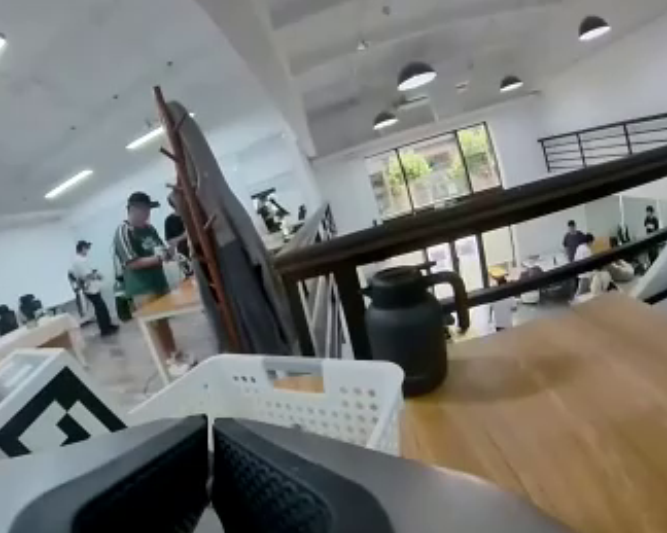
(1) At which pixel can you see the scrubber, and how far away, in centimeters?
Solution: Not in frame.
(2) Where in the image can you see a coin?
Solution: Not in view.
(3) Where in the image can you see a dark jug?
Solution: <404, 334>
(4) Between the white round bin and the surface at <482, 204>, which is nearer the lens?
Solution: No white round bin in this image.
